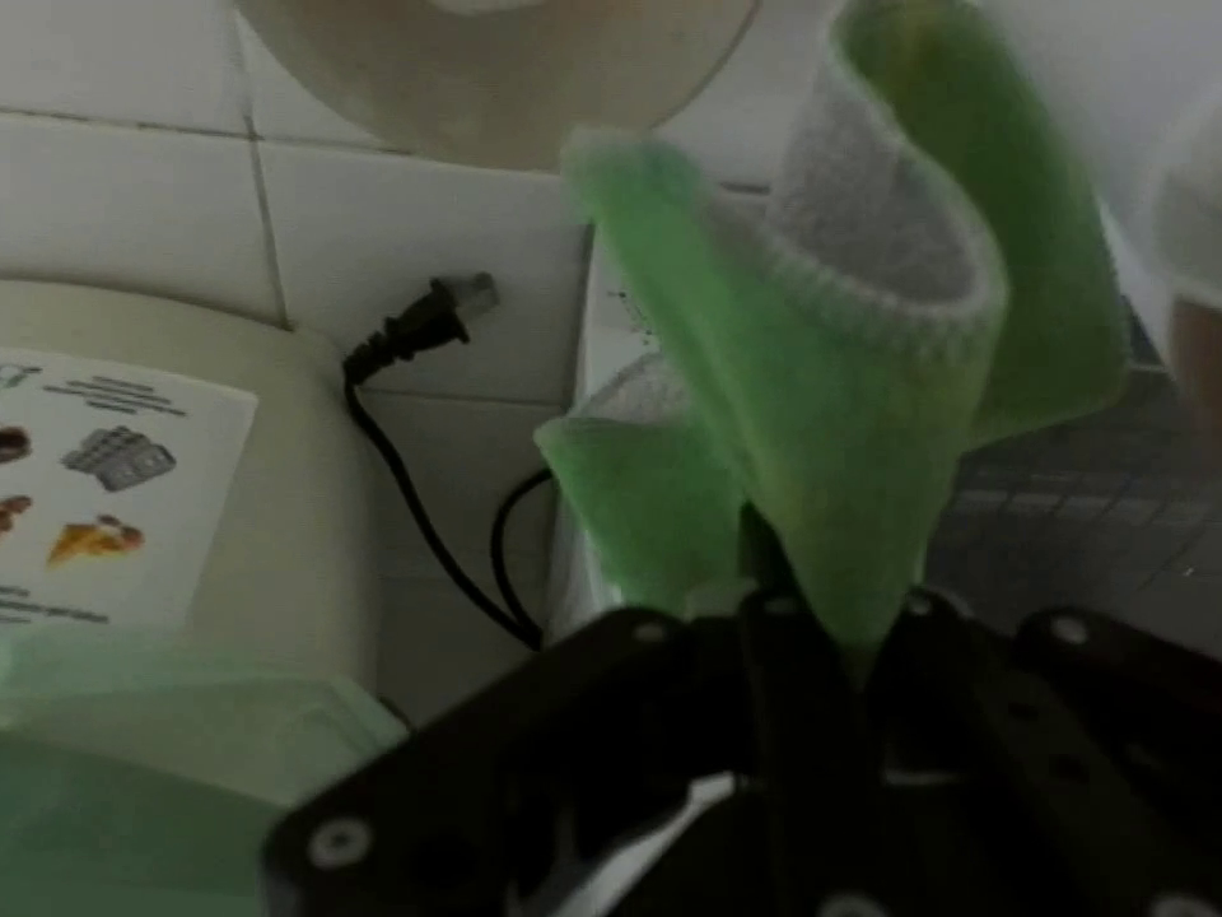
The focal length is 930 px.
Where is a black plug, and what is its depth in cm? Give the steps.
Location: (460, 301)
Edge pixels: (356, 348), (495, 292)
Size in the image = √((495 - 356)² + (348 - 292)²) = 150 px
Actual size ≈ 5.4 cm
Distance from the camera = focal length · actual size / size in the image = 930 · 5.4 / 150 = 33.5 cm
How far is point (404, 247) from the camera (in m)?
0.333
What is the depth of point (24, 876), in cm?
19.5
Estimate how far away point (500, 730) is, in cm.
10.0
